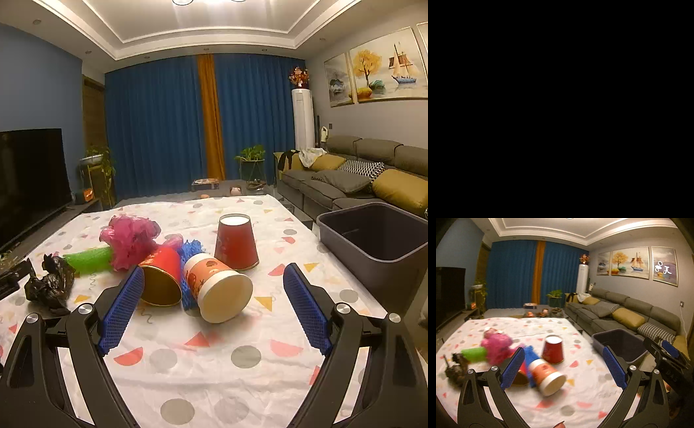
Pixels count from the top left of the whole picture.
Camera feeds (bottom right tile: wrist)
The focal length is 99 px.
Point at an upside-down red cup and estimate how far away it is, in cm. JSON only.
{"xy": [553, 349], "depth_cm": 28.3}
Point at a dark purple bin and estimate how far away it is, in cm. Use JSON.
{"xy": [619, 343], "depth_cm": 48.5}
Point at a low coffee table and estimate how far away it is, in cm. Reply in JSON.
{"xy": [541, 313], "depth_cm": 140.3}
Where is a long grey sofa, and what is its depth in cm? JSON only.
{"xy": [607, 325], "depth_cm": 142.0}
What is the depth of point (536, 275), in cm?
290.9
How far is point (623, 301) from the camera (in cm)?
182.1
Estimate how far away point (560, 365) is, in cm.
30.1
